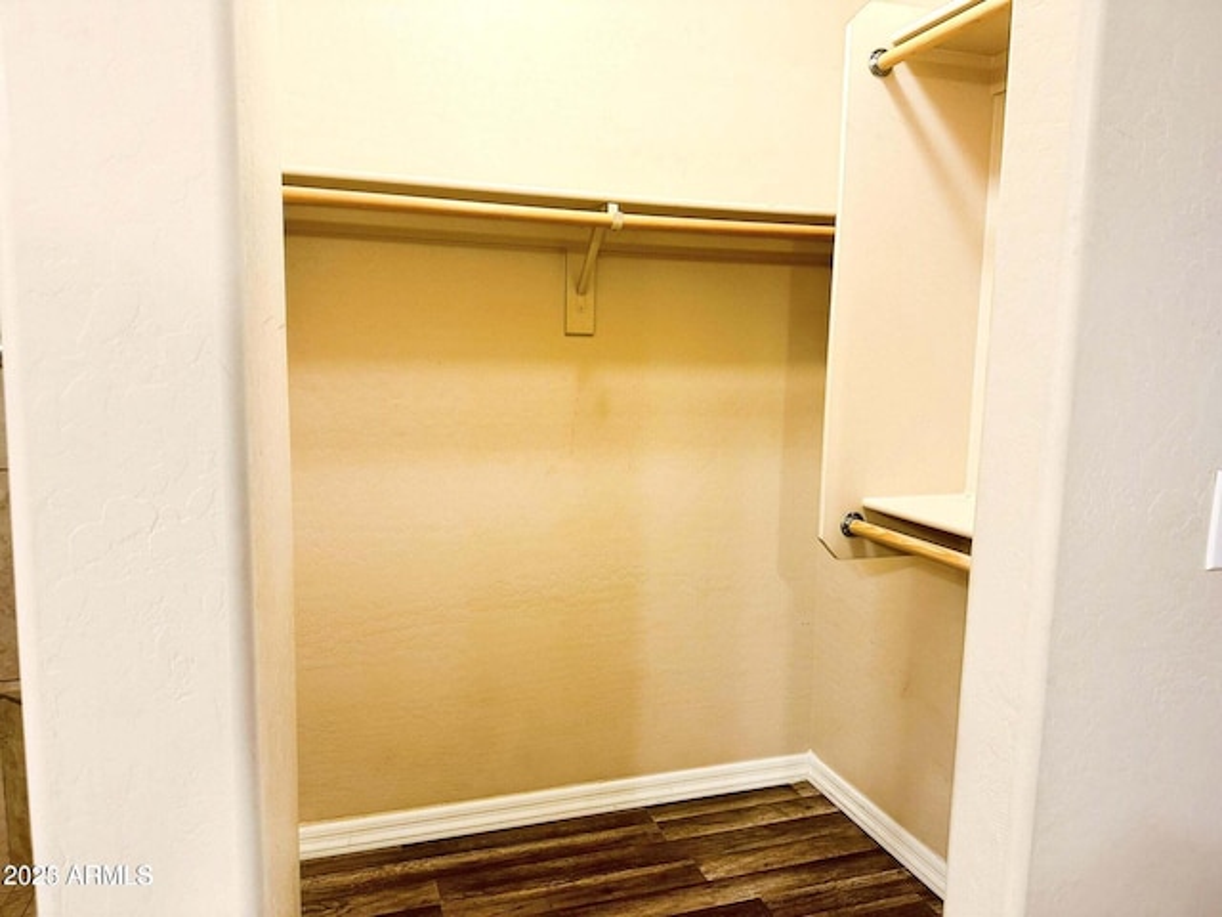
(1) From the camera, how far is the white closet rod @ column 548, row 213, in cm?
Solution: 241.5 cm
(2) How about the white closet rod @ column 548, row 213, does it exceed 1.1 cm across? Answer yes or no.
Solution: yes
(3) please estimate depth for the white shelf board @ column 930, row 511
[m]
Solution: 2.284 m
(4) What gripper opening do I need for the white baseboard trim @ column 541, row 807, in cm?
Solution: 6.9 cm
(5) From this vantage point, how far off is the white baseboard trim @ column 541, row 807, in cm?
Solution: 288.5 cm
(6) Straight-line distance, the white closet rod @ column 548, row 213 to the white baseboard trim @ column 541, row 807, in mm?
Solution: 1703 mm
